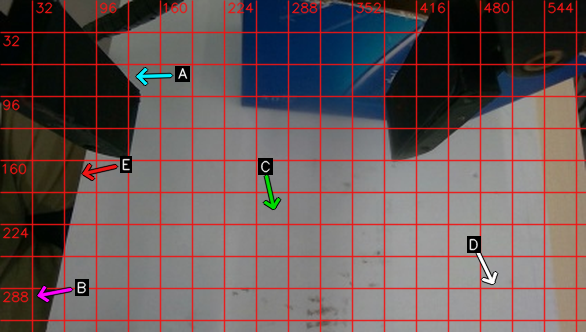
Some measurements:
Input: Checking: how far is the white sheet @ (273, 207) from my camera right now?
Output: About 29.8 cm
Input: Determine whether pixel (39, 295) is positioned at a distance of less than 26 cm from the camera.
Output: No
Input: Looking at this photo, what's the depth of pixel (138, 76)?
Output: About 30.3 cm
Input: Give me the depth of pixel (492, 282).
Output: About 31.9 cm
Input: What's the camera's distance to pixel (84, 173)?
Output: About 27.8 cm
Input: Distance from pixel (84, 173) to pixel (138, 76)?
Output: About 10.8 cm
